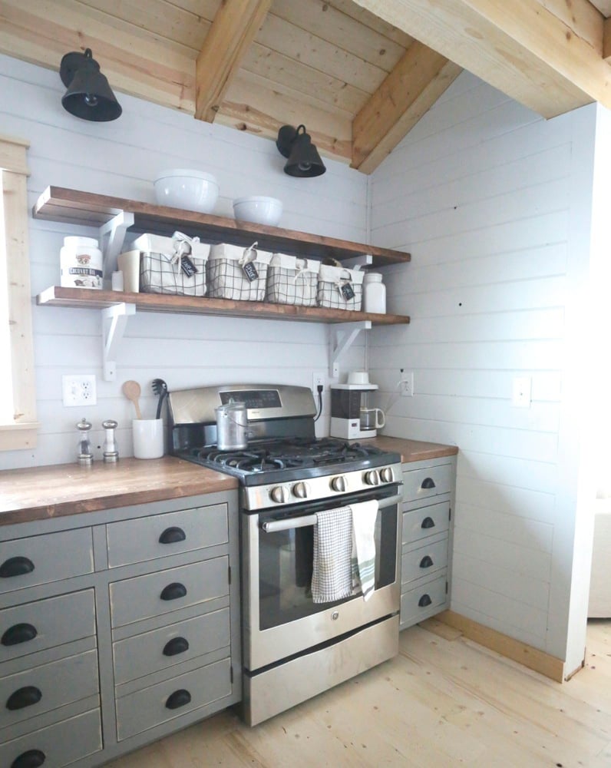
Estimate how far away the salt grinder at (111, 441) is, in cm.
192.9
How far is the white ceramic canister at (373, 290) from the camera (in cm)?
252.7
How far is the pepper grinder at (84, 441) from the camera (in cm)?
187.1
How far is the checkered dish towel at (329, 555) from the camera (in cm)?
176.6
